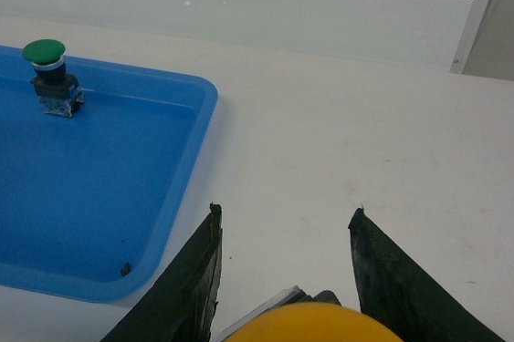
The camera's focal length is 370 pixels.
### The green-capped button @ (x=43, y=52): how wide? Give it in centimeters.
approx. 4 centimeters

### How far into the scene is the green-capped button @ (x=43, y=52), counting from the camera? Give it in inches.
approx. 14 inches

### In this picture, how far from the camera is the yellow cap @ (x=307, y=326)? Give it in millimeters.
approx. 61 millimeters

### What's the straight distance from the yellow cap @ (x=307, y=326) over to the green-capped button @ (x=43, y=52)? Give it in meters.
approx. 0.38 meters

